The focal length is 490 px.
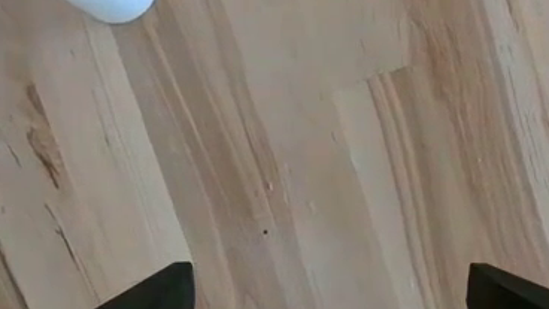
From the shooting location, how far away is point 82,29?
9.22 inches

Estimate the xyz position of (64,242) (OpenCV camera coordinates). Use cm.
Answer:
(-10.3, 4.3, 23.7)

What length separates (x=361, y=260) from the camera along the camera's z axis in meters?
0.226

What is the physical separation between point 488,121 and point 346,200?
2.93 inches

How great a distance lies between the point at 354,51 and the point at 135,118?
107 millimetres

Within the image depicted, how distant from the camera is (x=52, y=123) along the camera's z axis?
23.6 centimetres

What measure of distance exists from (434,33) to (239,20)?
3.52 inches

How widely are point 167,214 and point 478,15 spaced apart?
170 mm

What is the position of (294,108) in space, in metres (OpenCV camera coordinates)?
(0.010, -0.021, 0.228)

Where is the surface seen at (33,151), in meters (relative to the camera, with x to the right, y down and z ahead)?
(-0.116, -0.001, 0.237)

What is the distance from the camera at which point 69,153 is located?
236mm

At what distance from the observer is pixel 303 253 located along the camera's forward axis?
8.99 inches

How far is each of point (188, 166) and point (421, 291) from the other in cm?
12.6

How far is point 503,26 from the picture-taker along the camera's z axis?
0.723 feet

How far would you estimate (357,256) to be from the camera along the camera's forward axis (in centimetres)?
22.6

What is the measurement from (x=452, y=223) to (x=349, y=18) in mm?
106

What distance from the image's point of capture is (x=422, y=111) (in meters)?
0.223

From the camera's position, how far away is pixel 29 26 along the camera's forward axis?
0.775ft
